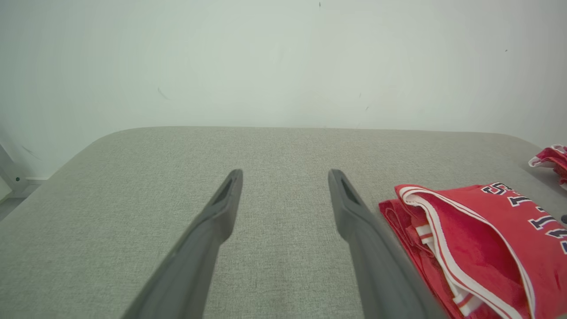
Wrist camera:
1. what depth is pixel 327,14 at
[A] 0.51m [B] 1.35m [C] 2.19m [D] 0.83m
A
2. What is the depth value of pixel 321,273?
[A] 0.20m [B] 0.38m
A
3. Which has the larger distance to the camera, pixel 128,51 or pixel 354,161?
[A] pixel 128,51 [B] pixel 354,161
A
4. please estimate depth for pixel 64,152
[A] 0.32m [B] 0.63m [C] 0.16m
B
